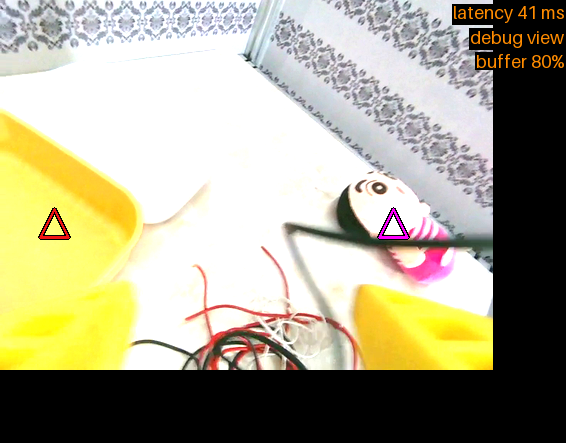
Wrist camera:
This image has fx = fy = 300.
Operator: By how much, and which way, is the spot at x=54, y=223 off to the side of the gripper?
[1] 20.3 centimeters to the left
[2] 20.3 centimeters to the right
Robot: 1
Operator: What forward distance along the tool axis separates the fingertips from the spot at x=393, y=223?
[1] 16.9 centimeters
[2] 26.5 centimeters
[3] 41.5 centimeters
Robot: 2
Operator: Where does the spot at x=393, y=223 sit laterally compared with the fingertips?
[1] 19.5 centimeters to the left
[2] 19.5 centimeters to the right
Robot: 2
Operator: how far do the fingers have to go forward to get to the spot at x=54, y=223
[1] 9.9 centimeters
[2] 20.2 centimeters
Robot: 2
